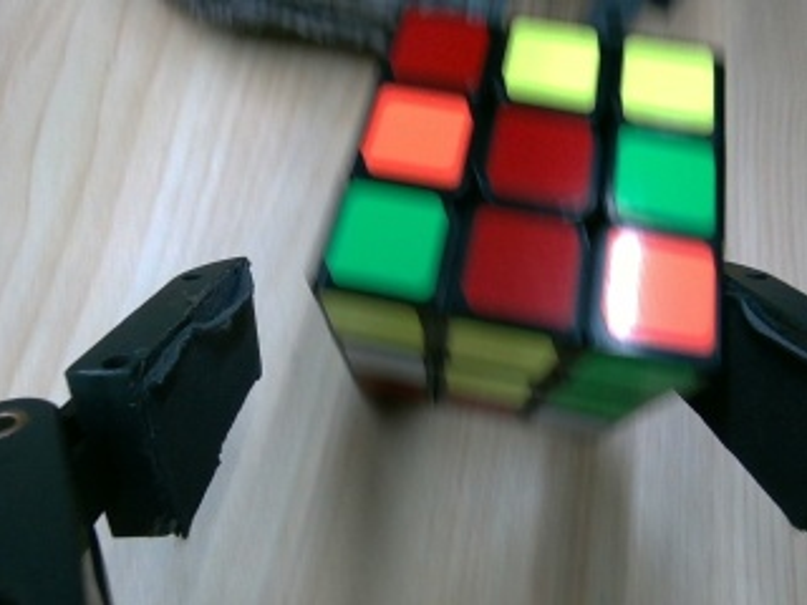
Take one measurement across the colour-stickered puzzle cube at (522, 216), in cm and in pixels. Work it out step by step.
True span ≈ 5.2 cm
Edges: (342, 194), (720, 242)
Span in pixels = √((720 - 342)² + (242 - 194)²) = 381 px
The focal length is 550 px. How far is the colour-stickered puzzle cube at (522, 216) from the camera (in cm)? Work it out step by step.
Depth = focal length · true span / span in pixels = 550 · 5.2 / 381 = 7.5 cm
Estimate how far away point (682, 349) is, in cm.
7.0
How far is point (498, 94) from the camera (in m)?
0.09
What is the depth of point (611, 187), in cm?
7.9
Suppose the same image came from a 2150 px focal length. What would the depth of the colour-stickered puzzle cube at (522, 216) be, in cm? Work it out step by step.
Depth = focal length · true span / span in pixels = 2150 · 5.2 / 381 = 29.3 cm
